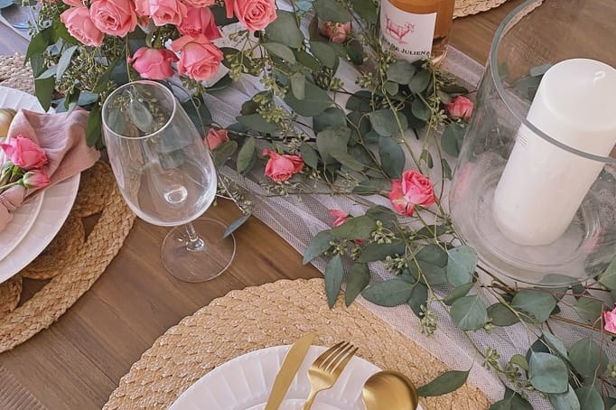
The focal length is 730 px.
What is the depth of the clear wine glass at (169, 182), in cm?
64.6
